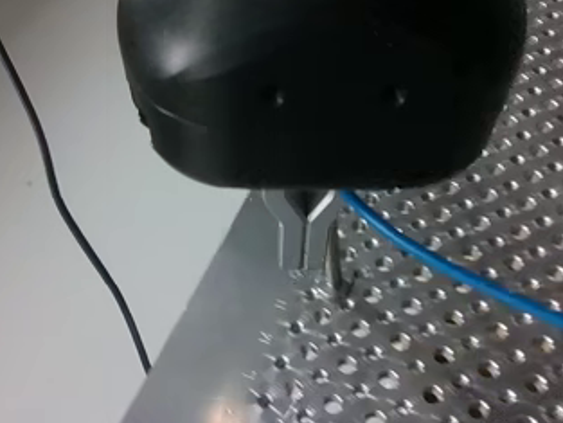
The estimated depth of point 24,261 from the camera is 117.5 cm.
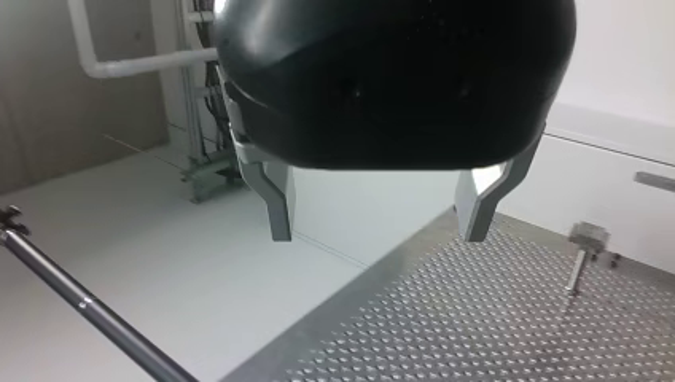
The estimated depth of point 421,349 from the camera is 58.5 cm.
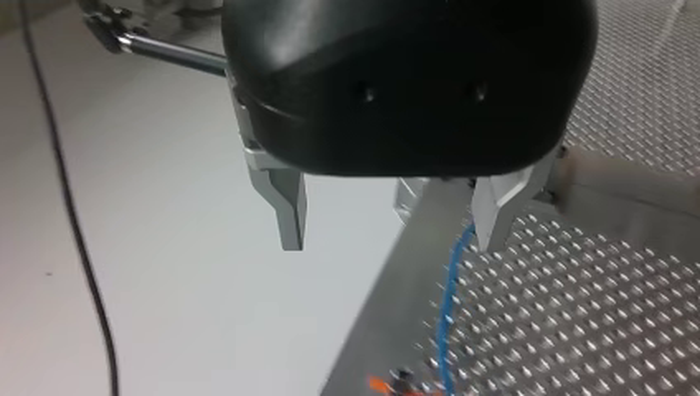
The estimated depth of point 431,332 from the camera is 36.5 cm.
